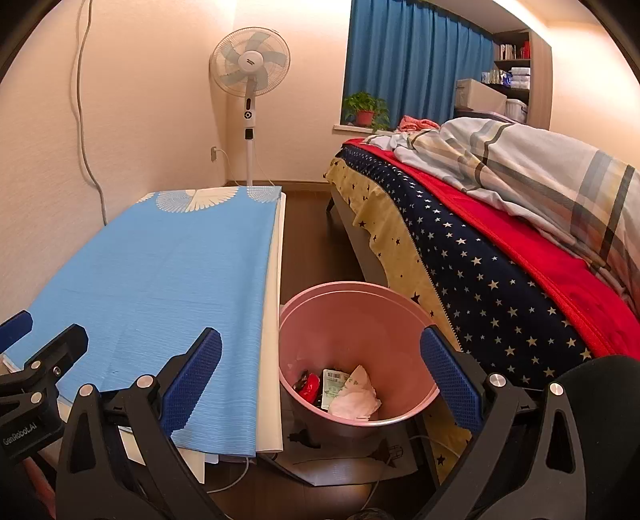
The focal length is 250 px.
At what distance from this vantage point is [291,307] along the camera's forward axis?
1.183 feet

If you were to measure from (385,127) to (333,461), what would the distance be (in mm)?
2121

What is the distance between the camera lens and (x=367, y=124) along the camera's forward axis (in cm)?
167.6

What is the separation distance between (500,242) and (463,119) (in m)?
0.479

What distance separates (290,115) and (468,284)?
1551 mm

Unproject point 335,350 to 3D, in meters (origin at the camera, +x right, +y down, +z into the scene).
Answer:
(0.031, 0.176, 0.475)

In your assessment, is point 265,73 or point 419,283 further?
point 265,73

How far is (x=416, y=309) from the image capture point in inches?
14.58

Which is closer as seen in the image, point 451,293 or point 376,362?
point 451,293

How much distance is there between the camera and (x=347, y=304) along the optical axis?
16.47 inches

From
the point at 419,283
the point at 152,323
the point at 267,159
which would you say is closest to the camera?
the point at 152,323

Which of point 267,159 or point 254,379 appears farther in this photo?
point 267,159

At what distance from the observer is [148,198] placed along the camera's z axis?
23.69 inches

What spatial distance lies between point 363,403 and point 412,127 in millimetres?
1899

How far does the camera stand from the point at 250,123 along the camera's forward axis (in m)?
1.221

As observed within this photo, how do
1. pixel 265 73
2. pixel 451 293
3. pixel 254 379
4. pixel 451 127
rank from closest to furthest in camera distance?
pixel 254 379, pixel 451 293, pixel 451 127, pixel 265 73

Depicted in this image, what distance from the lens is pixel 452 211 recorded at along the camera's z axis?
334mm

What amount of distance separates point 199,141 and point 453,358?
1324 mm

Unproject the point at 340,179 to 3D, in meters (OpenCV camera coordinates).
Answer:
(0.090, -0.371, 1.053)

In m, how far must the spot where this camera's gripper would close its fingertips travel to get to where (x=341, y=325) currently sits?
0.320

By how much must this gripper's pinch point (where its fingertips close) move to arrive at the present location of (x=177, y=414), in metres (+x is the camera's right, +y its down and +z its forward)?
(-0.049, 0.015, -0.068)

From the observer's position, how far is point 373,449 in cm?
38.0

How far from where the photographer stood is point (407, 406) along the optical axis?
34.7 cm

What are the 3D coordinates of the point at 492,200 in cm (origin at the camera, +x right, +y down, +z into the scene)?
(28.9, -10.5, 32.8)

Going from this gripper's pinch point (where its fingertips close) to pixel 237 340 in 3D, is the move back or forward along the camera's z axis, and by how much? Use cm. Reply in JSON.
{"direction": "forward", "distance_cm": 12.0}

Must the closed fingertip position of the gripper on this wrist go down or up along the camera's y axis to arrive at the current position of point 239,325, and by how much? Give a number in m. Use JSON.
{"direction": "down", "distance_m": 0.035}

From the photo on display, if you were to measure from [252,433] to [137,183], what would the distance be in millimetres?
754
